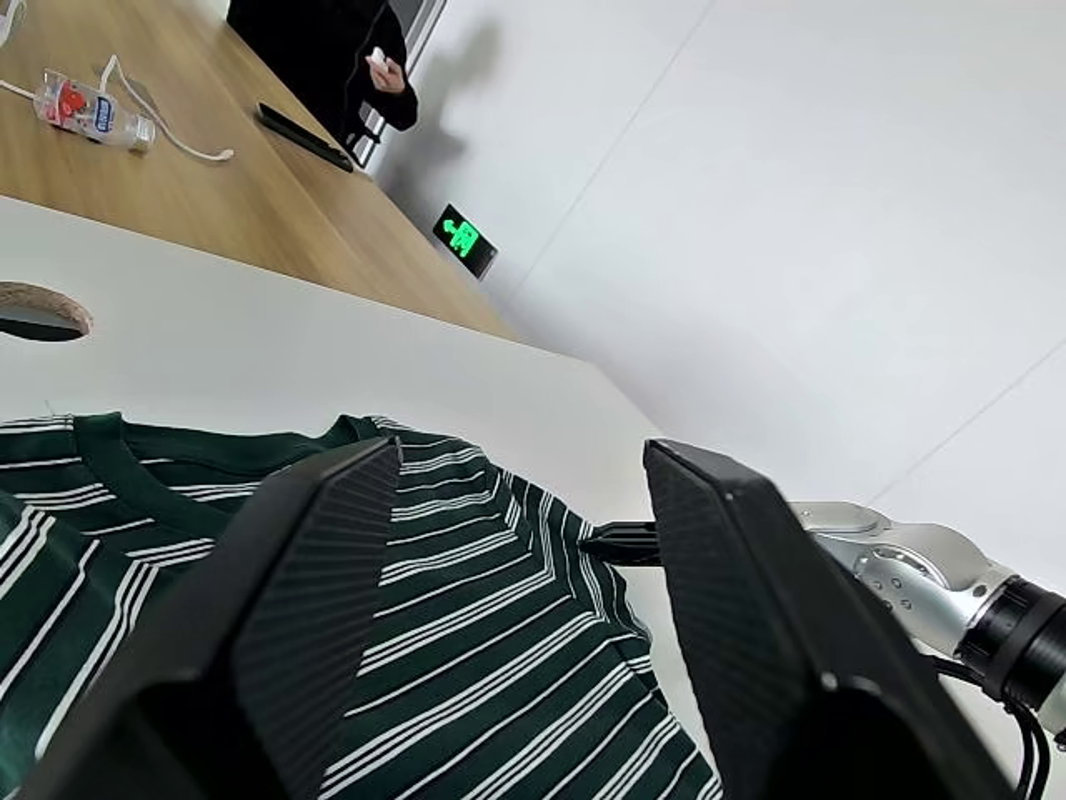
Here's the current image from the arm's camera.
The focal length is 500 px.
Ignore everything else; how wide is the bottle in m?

0.038

